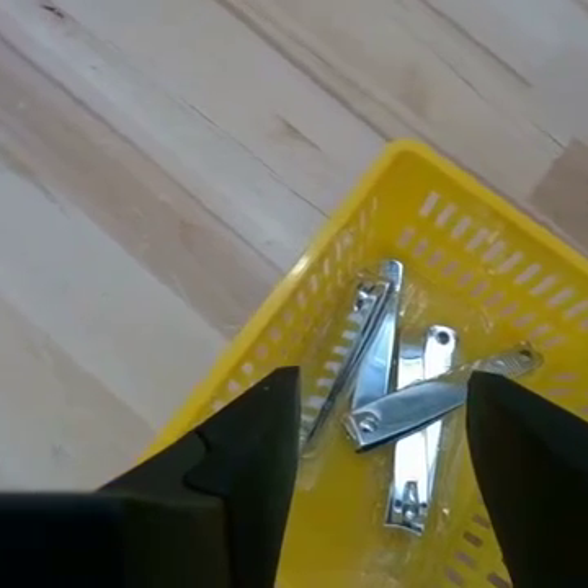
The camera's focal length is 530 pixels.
Q1. How far do the arm's fingertips sit from the yellow tray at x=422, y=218?
A1. I estimate 3.8in.

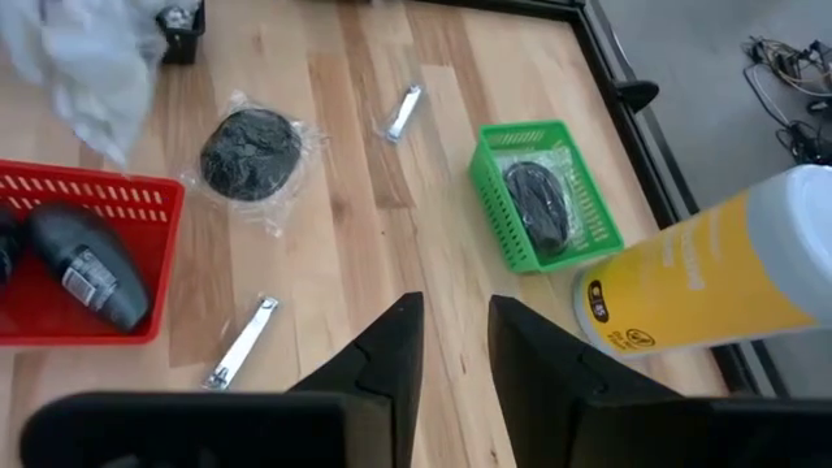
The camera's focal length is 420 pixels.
Q2. How far do the arm's fingertips sit from the dark bottle at x=79, y=247?
A2. I estimate 10.8in.

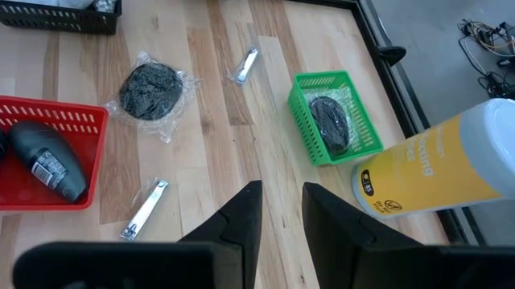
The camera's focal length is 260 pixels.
Q3. How far do the arm's fingertips sit from the dark bottle at x=43, y=151?
A3. I estimate 10.8in.

